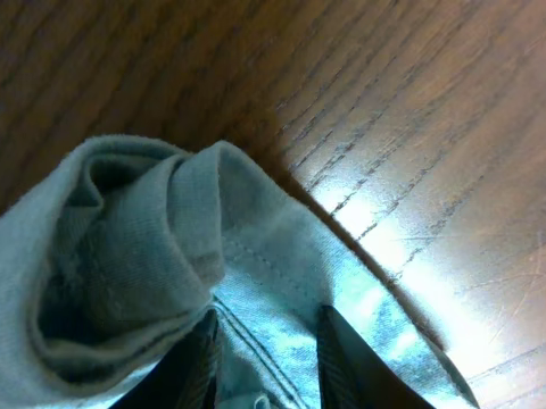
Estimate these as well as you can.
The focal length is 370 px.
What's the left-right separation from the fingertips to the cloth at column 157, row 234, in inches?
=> Left by 0.8 inches.
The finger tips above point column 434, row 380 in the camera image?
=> Yes.
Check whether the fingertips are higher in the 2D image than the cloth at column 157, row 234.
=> No.
